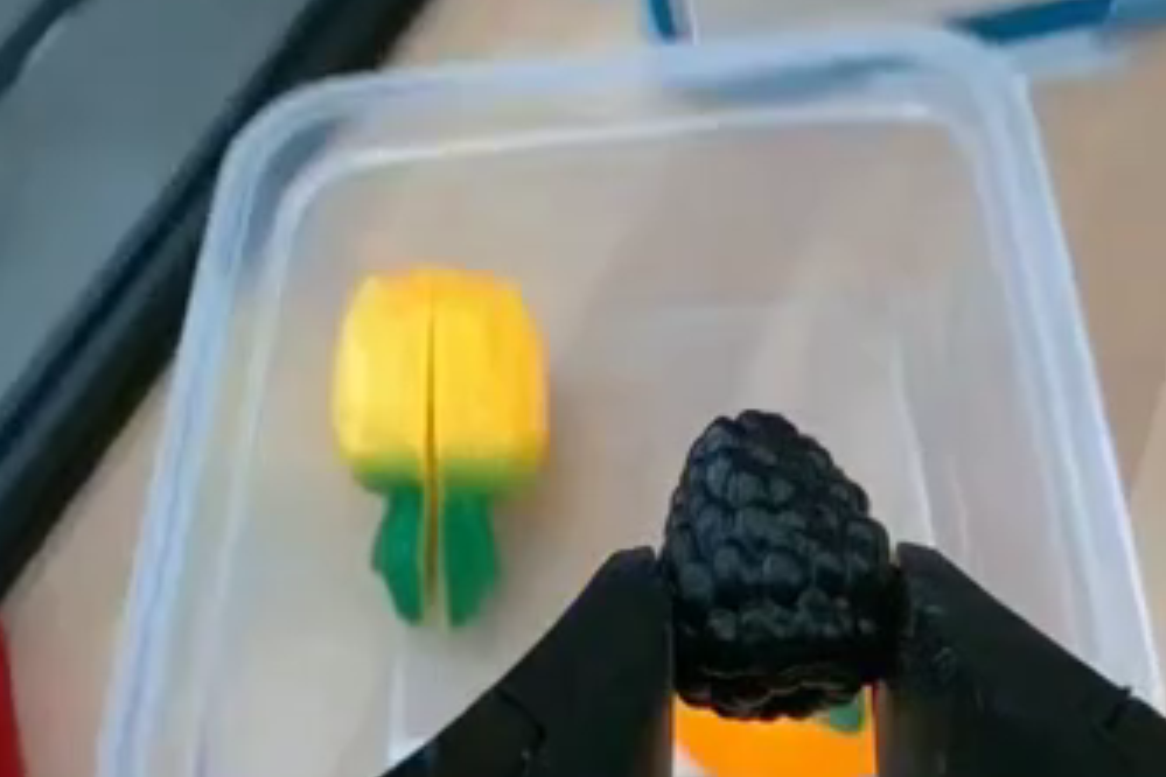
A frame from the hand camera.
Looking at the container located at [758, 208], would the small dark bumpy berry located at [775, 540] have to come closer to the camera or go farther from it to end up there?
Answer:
farther
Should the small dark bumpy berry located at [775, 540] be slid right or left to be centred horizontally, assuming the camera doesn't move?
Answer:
left
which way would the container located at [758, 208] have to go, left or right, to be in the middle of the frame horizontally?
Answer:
left
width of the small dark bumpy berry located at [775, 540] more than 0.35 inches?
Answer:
Yes
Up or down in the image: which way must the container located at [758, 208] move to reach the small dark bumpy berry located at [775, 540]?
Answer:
down
